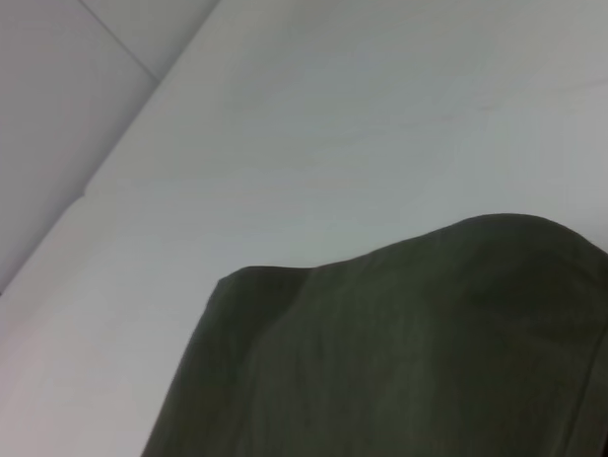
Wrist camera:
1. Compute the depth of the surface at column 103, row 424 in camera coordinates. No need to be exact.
about 415 mm
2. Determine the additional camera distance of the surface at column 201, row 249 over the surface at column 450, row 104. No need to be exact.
about 86 mm
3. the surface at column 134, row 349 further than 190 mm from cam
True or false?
true
